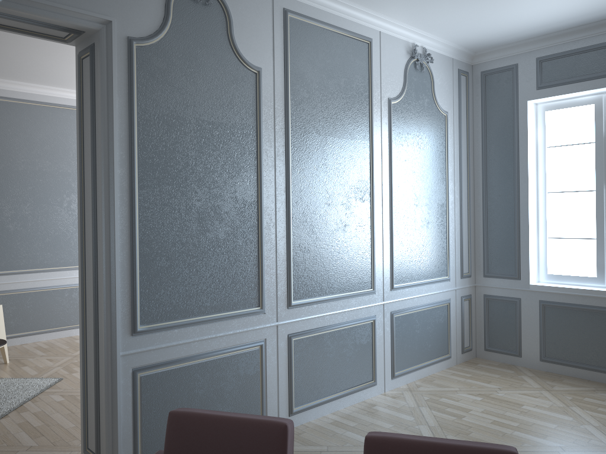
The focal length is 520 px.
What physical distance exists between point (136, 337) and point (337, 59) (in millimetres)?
2184

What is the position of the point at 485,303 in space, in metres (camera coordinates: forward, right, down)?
(4.69, 1.63, 0.77)

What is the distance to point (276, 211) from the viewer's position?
3.16 m

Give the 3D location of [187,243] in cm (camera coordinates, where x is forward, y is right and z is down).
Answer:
(274, -60, 14)

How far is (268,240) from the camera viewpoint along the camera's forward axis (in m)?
3.11

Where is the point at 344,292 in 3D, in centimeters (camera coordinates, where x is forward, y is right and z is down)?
(356, 28, 51)

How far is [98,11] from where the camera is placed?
2428 mm

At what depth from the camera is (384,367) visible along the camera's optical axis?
12.7 feet

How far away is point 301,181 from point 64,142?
12.1 ft

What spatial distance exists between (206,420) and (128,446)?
0.97 m

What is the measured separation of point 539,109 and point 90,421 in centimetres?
411

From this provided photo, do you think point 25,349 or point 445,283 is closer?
point 445,283

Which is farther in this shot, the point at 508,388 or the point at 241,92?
the point at 508,388

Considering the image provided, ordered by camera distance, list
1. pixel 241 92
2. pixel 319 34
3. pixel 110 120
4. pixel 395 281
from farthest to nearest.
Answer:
pixel 395 281 > pixel 319 34 > pixel 241 92 > pixel 110 120

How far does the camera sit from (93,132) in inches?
98.4

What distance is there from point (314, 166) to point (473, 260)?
2.14m

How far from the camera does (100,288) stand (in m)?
2.47

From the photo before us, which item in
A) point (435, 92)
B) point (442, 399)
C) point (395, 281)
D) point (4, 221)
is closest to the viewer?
point (442, 399)

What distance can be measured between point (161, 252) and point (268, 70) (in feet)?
4.16

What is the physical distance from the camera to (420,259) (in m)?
4.18

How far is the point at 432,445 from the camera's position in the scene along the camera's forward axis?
155cm

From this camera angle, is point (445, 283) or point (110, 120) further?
point (445, 283)

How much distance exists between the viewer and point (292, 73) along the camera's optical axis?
3253 mm
